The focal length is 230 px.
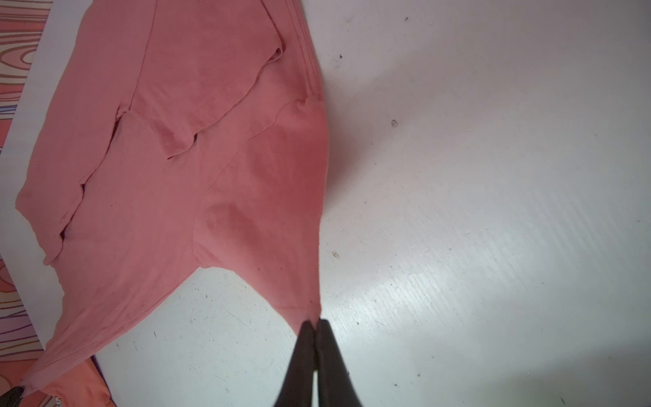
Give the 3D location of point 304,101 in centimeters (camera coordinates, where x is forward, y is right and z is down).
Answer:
(21.2, -0.9, -8.7)

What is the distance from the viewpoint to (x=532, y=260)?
167 millimetres

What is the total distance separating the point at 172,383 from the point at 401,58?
51.5 cm

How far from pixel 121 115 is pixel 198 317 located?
287mm

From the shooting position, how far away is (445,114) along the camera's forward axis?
17.6 cm

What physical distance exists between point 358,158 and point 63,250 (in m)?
0.592

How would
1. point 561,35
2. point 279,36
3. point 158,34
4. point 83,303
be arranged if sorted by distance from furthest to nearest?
point 83,303 > point 158,34 > point 279,36 > point 561,35

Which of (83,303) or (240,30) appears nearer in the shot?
(240,30)

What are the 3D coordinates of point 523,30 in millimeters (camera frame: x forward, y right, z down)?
(153, 140, -108)

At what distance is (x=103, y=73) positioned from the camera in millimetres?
324

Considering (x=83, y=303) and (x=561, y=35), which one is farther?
(x=83, y=303)

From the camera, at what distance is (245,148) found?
0.241m

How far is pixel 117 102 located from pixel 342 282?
378mm

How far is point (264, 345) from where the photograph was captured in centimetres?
27.9

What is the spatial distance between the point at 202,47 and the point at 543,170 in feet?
1.074

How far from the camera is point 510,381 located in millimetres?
183

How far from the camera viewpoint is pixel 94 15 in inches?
12.42

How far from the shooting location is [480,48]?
0.533ft

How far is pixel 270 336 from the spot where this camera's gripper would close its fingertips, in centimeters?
21.1

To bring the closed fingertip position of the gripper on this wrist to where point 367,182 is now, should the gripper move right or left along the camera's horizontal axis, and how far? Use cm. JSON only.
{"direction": "right", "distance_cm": 4.9}

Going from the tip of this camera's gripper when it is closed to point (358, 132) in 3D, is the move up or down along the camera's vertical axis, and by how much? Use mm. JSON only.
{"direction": "up", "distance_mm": 109}

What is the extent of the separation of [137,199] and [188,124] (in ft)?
0.495

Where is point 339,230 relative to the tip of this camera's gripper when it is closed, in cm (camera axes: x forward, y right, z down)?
(12.8, 2.6, -2.4)

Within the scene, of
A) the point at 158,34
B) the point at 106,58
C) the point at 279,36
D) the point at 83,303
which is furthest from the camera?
the point at 83,303

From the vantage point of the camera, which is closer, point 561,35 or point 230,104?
point 561,35

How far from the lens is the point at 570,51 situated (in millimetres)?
146

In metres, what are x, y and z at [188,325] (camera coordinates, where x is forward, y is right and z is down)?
(0.329, -0.180, 0.167)
